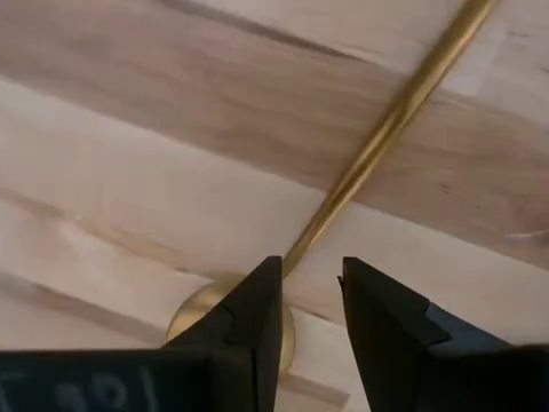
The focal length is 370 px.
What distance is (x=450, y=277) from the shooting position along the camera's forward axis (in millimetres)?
137

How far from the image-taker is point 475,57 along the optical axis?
106 millimetres

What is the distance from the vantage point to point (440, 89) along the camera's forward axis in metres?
0.111

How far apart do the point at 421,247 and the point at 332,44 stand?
0.077 metres

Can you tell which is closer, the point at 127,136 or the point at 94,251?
the point at 127,136

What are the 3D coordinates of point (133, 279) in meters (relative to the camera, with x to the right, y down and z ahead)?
(-0.063, 0.033, 0.165)

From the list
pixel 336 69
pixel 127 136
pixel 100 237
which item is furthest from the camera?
pixel 100 237

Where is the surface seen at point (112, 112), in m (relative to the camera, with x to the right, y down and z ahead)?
(-0.058, -0.033, 0.133)

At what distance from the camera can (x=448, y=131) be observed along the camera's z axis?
116 mm

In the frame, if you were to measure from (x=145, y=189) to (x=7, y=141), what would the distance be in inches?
2.30

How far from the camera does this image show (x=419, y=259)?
13.6 cm

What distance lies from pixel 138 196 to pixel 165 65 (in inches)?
2.03

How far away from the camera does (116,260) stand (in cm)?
16.2

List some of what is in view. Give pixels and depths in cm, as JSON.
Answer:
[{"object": "gold spoon", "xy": [389, 120], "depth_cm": 11.7}, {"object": "bowl", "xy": [203, 300], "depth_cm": 15.9}]

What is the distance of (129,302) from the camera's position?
172mm

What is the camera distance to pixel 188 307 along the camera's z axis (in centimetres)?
16.0

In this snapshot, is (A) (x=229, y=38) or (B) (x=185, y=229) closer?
(A) (x=229, y=38)

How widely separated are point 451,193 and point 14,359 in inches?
4.87
